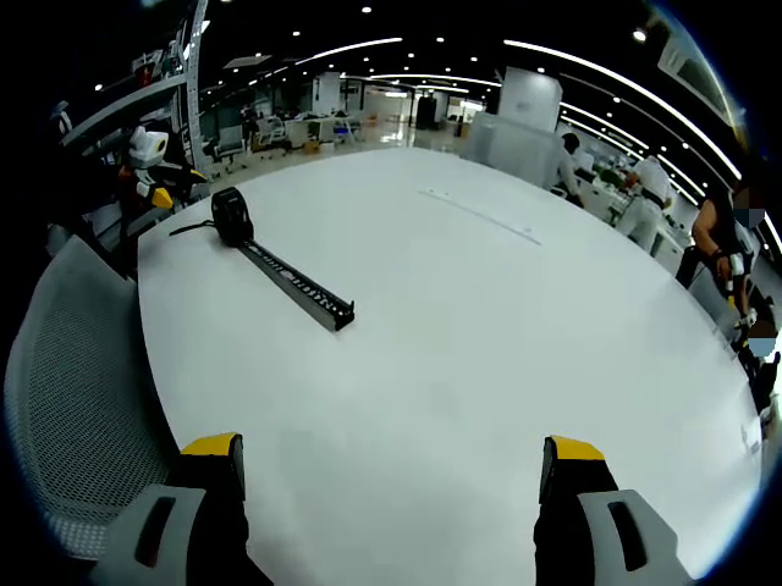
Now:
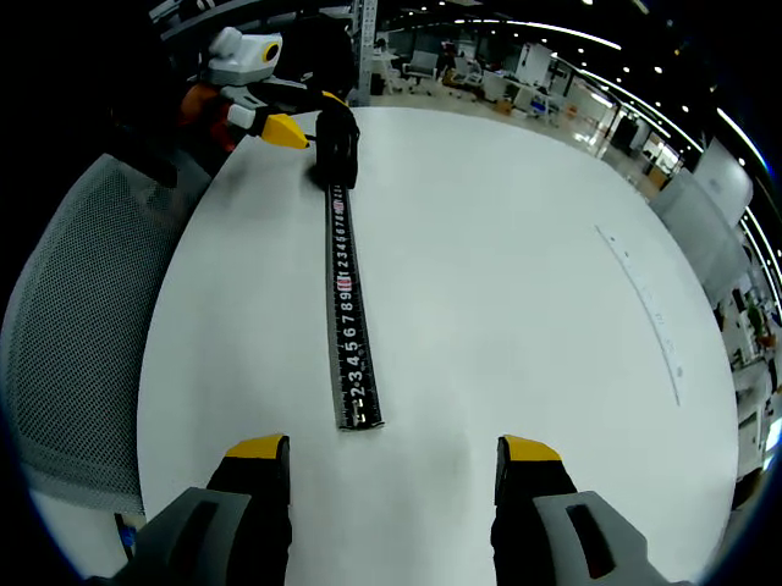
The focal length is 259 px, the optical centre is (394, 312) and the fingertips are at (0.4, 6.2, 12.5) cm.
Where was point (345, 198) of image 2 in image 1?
[254, 246]
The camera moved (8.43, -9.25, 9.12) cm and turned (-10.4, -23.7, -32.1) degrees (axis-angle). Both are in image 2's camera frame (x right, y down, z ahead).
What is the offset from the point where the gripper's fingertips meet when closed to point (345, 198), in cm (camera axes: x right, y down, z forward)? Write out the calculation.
Same point in image 1: (254, 246)
Lens distortion: too large to triangulate
Depth by eye ≈ 24.4 cm
Right of the camera ≈ -5.1 cm
Down from the camera ≈ -11.7 cm
From the fingertips = (right, down, depth) − fingertips = (-5.1, -11.7, 24.4) − (0.4, 6.2, 12.5) = (-5.5, -17.9, 11.9) cm
Would closing now pinch that exact spot? no
